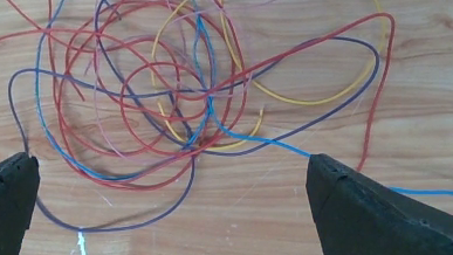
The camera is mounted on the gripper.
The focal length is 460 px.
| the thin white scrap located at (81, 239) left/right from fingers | 0.055 m to the left |
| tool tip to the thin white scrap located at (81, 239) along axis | 0.046 m |
